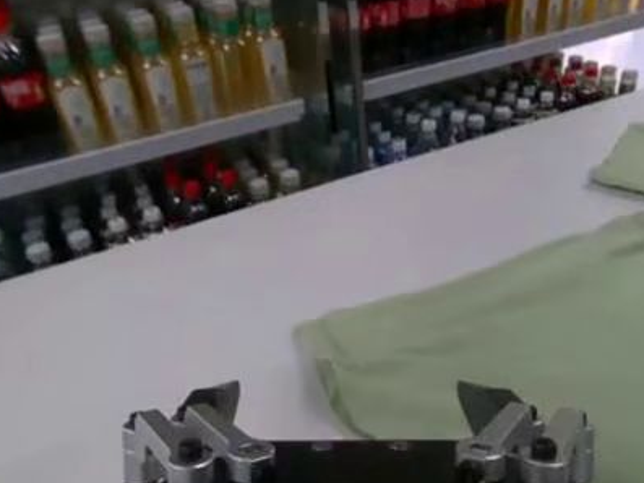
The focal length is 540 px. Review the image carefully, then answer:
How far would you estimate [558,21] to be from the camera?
1.28 meters

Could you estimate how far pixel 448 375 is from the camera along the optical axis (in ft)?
1.03

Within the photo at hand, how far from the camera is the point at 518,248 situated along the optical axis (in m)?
0.42

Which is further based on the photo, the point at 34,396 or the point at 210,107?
the point at 210,107

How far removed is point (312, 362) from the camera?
13.26 inches

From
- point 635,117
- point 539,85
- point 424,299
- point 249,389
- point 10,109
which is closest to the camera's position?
point 249,389

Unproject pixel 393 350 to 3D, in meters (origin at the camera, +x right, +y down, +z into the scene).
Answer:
(0.045, 0.069, 0.337)

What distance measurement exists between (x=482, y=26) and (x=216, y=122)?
646mm

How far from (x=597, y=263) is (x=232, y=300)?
271mm

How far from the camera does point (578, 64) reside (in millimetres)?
1451

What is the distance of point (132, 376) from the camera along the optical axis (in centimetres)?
33.9

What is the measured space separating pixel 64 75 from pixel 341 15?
477mm

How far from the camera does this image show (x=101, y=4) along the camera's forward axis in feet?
3.69

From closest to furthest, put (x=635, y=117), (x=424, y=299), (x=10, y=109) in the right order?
(x=424, y=299)
(x=635, y=117)
(x=10, y=109)

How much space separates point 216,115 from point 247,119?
58mm

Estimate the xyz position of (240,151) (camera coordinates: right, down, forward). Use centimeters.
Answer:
(-18.8, -20.6, 124.3)

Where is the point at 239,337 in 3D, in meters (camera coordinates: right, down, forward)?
(-0.057, 0.066, 0.364)

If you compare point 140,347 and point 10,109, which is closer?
point 140,347

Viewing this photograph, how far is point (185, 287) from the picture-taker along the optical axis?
0.42 m

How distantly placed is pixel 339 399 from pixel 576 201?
0.30 m

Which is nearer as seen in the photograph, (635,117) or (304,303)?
(304,303)

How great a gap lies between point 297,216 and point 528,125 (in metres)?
0.32

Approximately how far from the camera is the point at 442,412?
0.29m
